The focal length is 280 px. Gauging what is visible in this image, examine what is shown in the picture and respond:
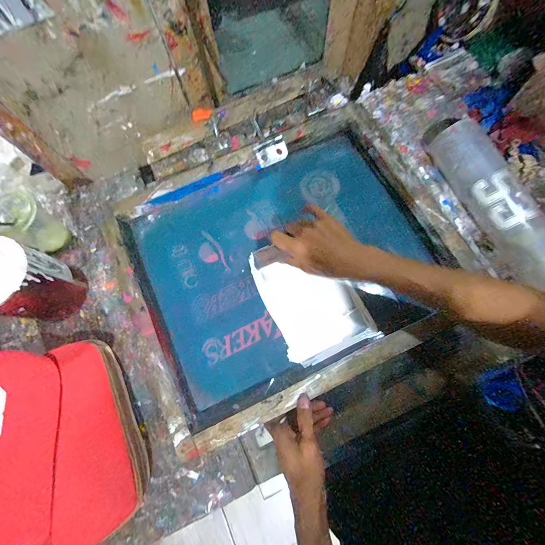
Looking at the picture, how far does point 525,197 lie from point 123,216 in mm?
699

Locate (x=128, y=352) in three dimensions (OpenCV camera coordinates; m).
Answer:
(-0.250, 0.138, 0.480)

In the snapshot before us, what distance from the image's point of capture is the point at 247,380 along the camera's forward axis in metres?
0.452

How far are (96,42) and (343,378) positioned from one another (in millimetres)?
643

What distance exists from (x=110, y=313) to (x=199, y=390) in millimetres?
216

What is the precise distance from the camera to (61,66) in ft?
1.444

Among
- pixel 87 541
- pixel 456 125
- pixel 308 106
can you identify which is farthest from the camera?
pixel 308 106

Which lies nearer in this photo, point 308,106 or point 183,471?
point 183,471

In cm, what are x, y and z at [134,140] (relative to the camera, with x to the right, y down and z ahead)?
(-30.1, -28.9, 60.6)

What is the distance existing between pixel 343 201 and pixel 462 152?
0.717 ft

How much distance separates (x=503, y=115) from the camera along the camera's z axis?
0.533 m

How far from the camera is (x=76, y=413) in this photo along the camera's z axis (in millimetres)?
439

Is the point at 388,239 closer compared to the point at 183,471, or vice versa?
the point at 183,471

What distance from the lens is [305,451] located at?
349 millimetres

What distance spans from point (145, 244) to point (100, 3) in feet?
1.170

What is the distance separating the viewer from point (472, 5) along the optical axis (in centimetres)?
56.8

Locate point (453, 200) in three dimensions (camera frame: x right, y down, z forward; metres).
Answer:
(0.349, -0.139, 0.534)

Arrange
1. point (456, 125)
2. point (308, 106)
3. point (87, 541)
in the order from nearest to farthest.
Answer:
point (87, 541)
point (456, 125)
point (308, 106)

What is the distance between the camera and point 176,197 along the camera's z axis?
53.8cm

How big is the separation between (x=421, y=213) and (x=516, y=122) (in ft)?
0.860

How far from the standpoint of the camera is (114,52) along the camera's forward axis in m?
0.455

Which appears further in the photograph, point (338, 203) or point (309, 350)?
point (338, 203)

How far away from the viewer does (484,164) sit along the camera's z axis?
47.7cm
